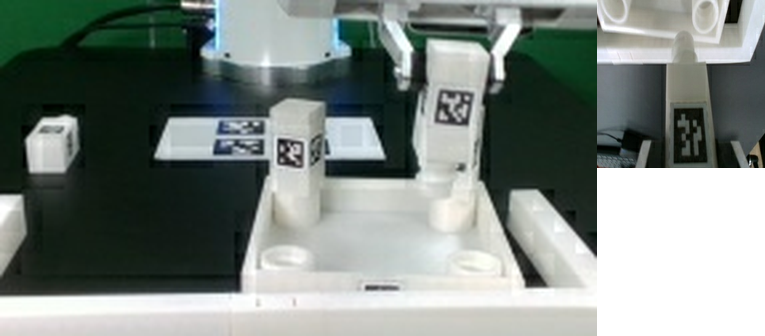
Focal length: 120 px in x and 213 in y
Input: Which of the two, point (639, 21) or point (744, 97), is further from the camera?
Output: point (744, 97)
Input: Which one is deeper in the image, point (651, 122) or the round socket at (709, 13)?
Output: point (651, 122)
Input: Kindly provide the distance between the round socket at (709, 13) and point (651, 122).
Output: 270 millimeters
